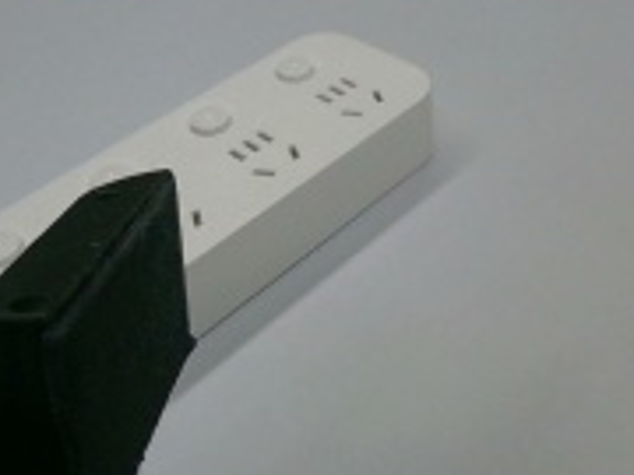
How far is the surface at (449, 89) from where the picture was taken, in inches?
about 13.3 inches
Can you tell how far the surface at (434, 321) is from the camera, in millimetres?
about 243 millimetres
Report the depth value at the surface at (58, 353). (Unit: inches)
about 3.0 inches
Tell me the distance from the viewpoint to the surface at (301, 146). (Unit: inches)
about 10.5 inches
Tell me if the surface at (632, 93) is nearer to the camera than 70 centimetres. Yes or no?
yes
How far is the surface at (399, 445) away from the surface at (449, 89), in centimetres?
about 17.9 centimetres
